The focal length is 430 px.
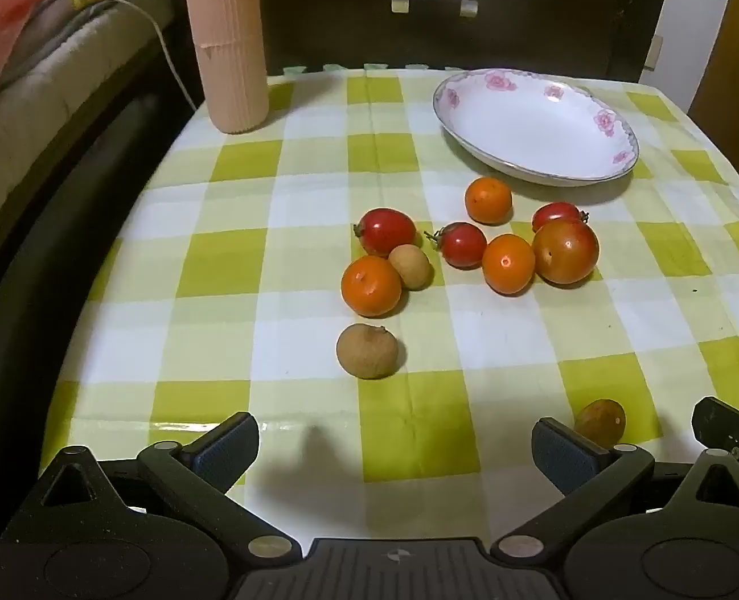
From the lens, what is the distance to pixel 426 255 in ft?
0.811

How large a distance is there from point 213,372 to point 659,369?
26.0 cm

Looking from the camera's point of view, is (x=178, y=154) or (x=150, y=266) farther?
(x=178, y=154)

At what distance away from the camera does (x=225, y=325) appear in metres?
0.234

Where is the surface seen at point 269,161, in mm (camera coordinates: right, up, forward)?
(-82, 113, 329)

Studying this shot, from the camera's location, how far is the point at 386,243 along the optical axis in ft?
0.822

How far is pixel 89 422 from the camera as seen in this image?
19.4cm

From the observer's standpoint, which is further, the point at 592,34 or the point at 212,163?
the point at 592,34

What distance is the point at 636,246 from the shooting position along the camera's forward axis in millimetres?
274

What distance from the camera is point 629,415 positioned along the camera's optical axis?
198 millimetres

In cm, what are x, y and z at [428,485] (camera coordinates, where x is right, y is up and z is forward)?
(2.7, -8.5, 18.1)

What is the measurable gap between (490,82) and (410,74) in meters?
0.093

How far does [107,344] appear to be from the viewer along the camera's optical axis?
224 millimetres

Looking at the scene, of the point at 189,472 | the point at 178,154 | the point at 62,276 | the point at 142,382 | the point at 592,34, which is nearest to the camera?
the point at 189,472

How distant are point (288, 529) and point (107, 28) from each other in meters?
0.389

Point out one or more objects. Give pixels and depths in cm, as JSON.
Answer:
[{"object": "large reddish tomato", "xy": [566, 251], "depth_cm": 23.0}, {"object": "tall pink ribbed container", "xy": [226, 35], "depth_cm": 27.4}, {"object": "small brown fruit", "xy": [602, 420], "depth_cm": 18.0}]

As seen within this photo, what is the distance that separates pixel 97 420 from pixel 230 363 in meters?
0.087

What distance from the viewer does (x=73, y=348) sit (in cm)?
22.1
